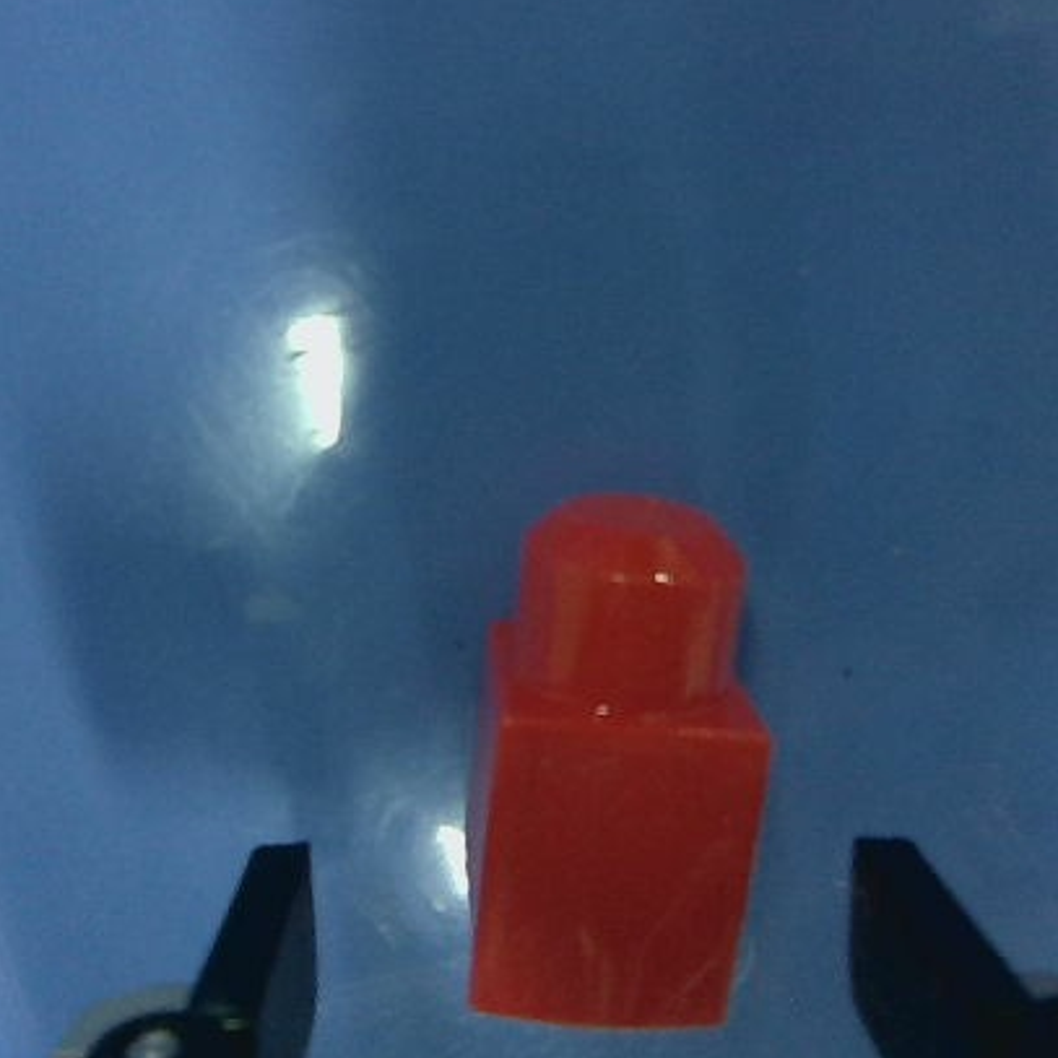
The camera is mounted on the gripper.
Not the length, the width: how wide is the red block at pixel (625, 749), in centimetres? Around 3.3 centimetres.
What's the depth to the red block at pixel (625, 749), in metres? Around 0.138 metres.
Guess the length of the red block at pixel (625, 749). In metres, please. Around 0.063 metres.
